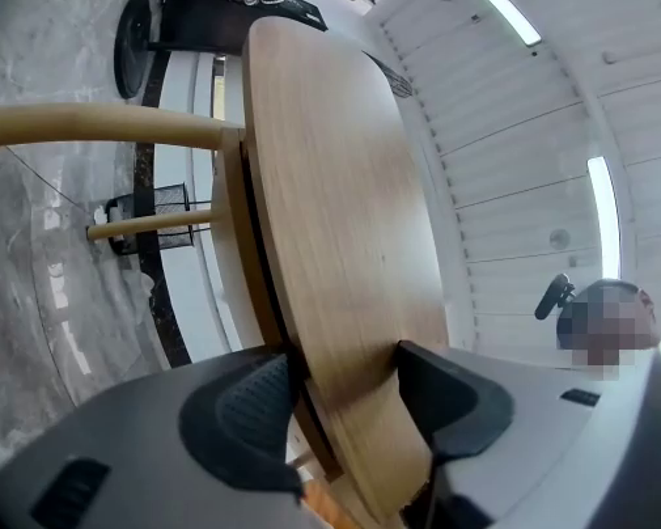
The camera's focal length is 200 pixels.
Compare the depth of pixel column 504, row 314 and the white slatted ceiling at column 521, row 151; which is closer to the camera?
It looks like the white slatted ceiling at column 521, row 151 is nearer.
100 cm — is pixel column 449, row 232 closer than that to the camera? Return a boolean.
False
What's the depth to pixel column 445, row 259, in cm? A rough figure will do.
I'd estimate 209 cm.
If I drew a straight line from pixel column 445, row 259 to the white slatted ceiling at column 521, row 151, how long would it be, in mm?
Close to 1477 mm.
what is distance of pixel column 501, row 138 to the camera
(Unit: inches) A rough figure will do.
55 in or so.
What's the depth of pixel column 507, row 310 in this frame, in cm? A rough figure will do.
Roughly 182 cm.
